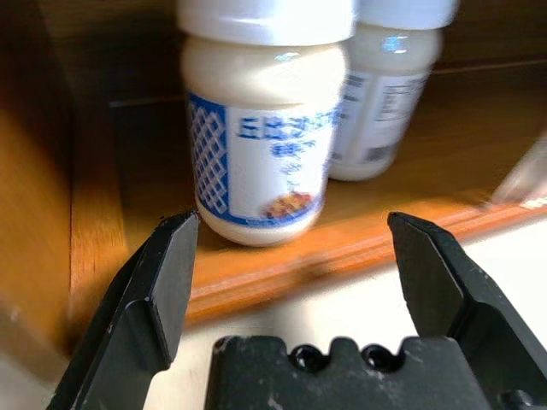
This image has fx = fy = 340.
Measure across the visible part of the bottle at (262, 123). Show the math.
Real span ≈ 5.1 cm
Opposite edges: (190, 123), (334, 123)
Apparent span = 334 − 190 = 144 px
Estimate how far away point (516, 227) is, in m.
0.17
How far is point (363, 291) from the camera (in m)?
0.13
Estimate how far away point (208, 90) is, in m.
0.10
